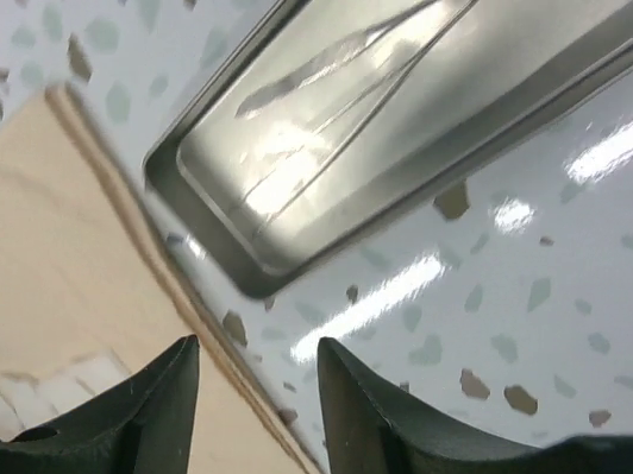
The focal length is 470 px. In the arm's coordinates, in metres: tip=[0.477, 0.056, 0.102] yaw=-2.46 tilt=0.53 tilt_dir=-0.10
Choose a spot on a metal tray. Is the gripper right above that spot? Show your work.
Metal tray: pixel (271, 189)
Spot straight below the gripper: (335, 240)
Gap right in the picture ~ -0.031 m
Gap up in the picture ~ 0.022 m
Picture right, in the arm's axes = (cos(yaw), sin(yaw)) = (cos(-2.46), sin(-2.46)) = (-0.777, -0.630)
Picture up, in the arm's axes = (-sin(yaw), cos(yaw)) = (0.630, -0.777)
Move = gap right * picture right + gap up * picture up = -0.031 * (-0.777, -0.630) + 0.022 * (0.630, -0.777) = (0.038, 0.002) m
New position = tip + move = (0.477, 0.056) + (0.038, 0.002) = (0.515, 0.058) m
Distance to move = sqrt(0.038**2 + 0.002**2) = 0.038 m
Lined up (within 0.02 m)? 0.038 >= 0.02, so no
